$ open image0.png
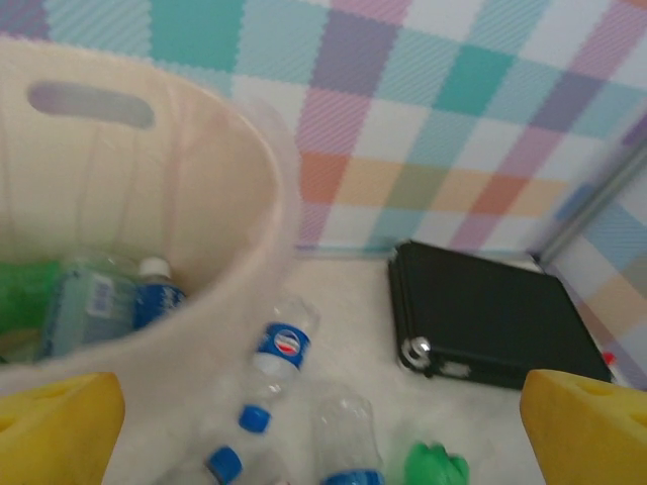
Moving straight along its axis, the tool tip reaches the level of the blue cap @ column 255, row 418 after 0.213 m.
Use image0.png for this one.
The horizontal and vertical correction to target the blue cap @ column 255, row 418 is 0.063 m left and 0.261 m down.
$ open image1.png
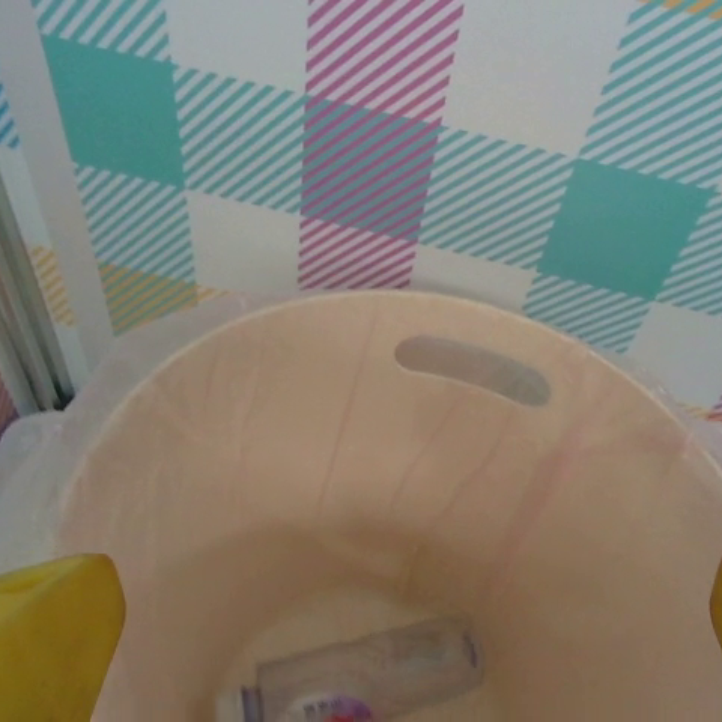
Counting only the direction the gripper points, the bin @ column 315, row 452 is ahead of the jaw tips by 0.230 m.
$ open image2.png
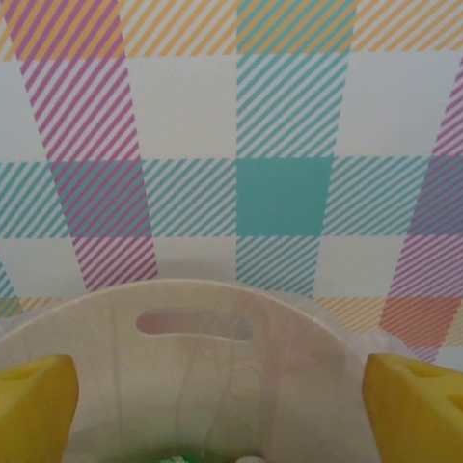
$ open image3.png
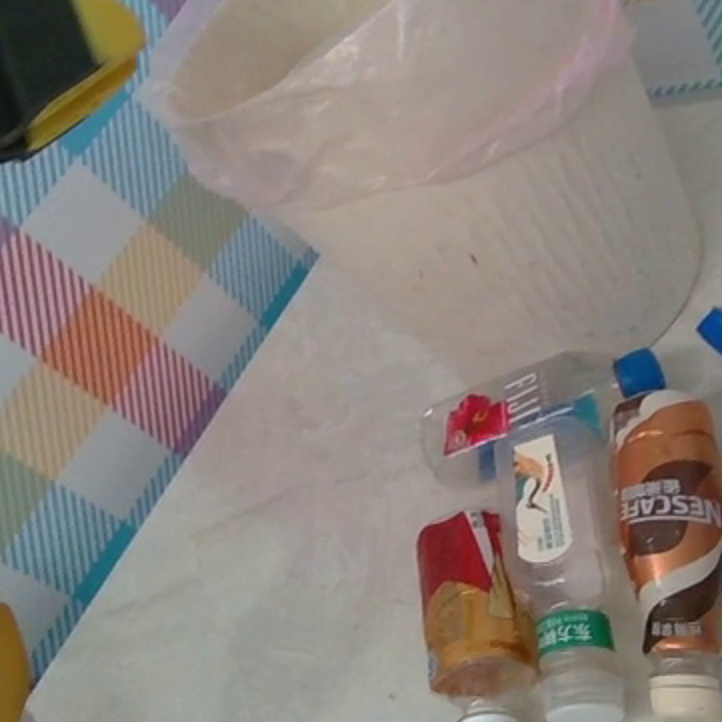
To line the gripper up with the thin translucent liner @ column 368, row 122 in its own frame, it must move 0.002 m up.
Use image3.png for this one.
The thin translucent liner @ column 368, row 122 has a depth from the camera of 0.373 m.
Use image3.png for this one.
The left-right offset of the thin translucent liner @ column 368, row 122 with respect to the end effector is 0.017 m left.
